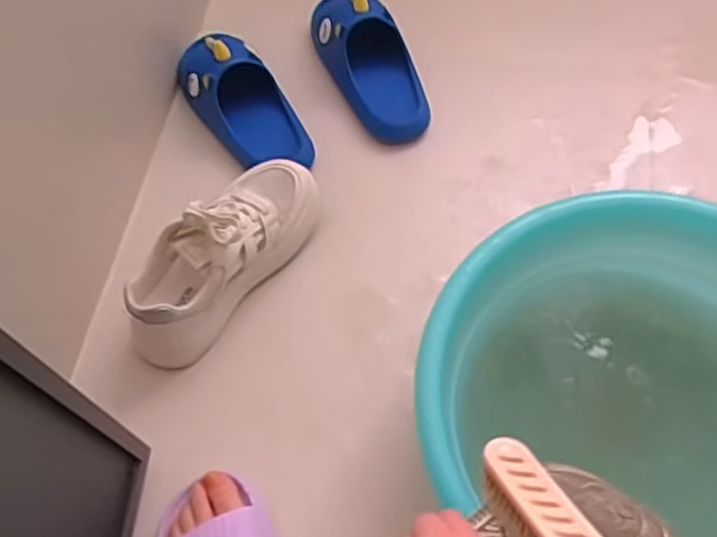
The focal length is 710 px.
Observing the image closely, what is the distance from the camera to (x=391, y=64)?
0.867 metres

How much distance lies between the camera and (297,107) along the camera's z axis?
89.8 cm

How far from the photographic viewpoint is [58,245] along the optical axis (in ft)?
2.606

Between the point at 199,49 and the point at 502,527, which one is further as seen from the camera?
the point at 199,49

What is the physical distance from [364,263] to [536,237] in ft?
0.659

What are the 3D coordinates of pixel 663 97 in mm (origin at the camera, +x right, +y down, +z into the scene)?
(389, -218, 911)

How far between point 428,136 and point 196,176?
289 mm

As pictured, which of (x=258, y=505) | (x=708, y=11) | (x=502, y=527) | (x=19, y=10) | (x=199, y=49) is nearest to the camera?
(x=502, y=527)

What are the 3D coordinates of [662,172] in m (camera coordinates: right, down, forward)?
(0.364, -0.115, 0.854)

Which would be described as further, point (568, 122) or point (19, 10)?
point (568, 122)

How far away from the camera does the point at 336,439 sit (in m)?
0.687

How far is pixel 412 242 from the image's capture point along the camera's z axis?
0.793 meters

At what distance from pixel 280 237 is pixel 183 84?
285 millimetres

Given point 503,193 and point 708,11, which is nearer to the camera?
point 503,193

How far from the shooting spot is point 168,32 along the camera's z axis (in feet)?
3.150

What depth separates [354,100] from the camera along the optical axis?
34.36 inches

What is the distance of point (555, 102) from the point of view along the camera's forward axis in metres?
0.920

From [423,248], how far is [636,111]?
0.343 m

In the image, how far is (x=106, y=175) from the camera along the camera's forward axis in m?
0.868

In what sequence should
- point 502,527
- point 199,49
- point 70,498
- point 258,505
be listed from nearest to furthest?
point 502,527, point 70,498, point 258,505, point 199,49

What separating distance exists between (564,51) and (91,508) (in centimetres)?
83.6

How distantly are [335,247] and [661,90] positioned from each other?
0.484 metres

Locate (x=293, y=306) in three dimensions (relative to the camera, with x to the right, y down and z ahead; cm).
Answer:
(-7.0, 4.0, 75.2)
